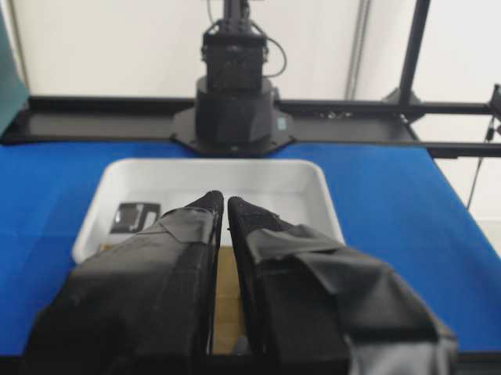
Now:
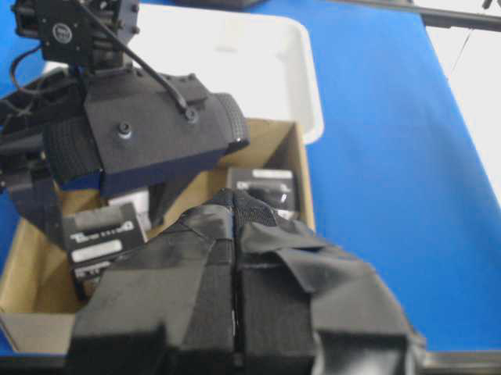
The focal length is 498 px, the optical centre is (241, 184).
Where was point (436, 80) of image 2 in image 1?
[451, 203]
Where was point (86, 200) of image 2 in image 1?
hidden
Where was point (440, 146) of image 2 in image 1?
[466, 262]
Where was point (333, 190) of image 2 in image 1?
hidden
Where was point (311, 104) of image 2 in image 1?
[332, 230]
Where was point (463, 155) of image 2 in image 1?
[490, 269]
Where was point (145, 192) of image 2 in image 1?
hidden
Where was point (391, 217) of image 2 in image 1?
hidden
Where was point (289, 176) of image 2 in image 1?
hidden
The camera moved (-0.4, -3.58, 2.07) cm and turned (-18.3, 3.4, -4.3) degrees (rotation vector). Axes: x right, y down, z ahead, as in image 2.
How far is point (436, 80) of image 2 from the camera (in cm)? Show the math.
In image 1: (451, 203)
Lens distortion: small
Without the rotation = (451, 203) rotated by (18.3, -3.4, 4.3) degrees = (427, 57)
Parallax in y = 57 - 80 = -23 px
Pixels from centre = 57 - 184 = -127 px
Depth = (focal length * move down - pixels from centre * move ahead) / parallax = (498 * (-3.58) - (-127) * 2.07) / (-23) = (-1782.84 - (-262.89)) / (-23) = -1519.95 / (-23) = 66.1 cm
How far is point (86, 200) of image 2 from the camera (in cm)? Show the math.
In image 1: hidden, so can't triangulate
Depth by eye ≈ 46.5 cm
